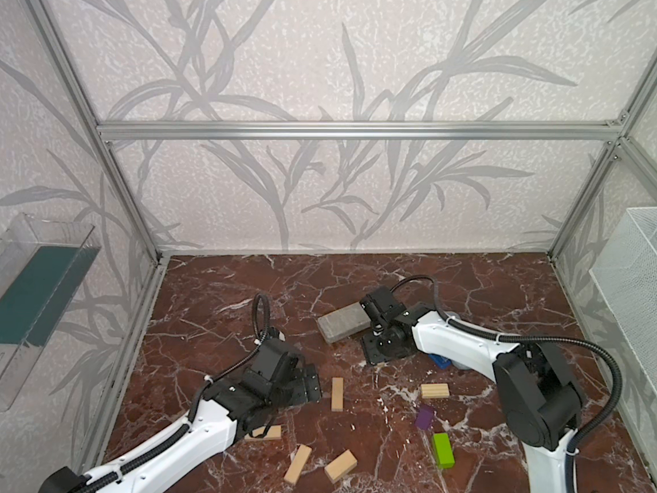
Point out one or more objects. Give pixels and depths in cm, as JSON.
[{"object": "wood block", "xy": [429, 390], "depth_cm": 95.8}, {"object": "wood block upright", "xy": [338, 400], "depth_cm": 94.0}, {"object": "green block", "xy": [444, 452], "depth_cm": 84.8}, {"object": "wood block", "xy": [347, 461], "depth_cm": 83.8}, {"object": "purple block", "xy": [425, 418], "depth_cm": 91.6}, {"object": "grey stone brick", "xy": [353, 318], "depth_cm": 105.4}]
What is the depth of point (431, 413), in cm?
92.6
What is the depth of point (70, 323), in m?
0.912
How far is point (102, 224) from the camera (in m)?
1.032
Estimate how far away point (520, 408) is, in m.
0.534
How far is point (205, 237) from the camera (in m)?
1.242
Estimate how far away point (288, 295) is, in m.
1.142
